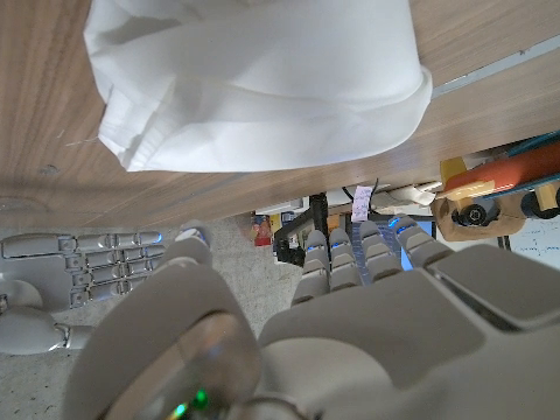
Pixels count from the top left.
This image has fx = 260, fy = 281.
<question>At which pixel can you see a crumpled white napkin, and how far away, in centimetres?</question>
<answer><260, 82>, 14.3 centimetres</answer>
<question>From this vantage point, how far off is pixel <11, 117>? In centimetres, please.</question>
<answer>about 19.6 centimetres</answer>
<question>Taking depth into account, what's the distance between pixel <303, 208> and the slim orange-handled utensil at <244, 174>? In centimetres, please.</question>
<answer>not in frame</answer>
